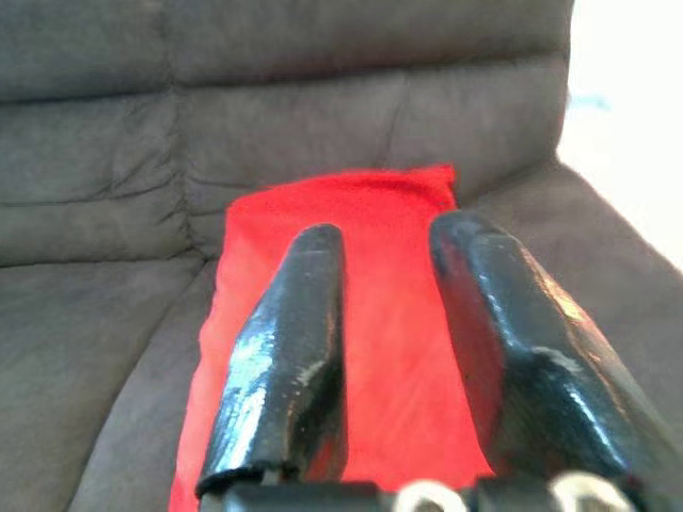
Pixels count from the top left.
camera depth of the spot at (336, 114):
29.3 inches.
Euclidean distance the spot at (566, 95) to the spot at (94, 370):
33.9 inches.
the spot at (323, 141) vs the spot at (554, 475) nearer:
The spot at (554, 475).
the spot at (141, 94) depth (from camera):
32.0 inches.
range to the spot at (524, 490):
2.1 inches.
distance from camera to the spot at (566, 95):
29.3 inches.
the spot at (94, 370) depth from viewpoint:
23.7 inches.
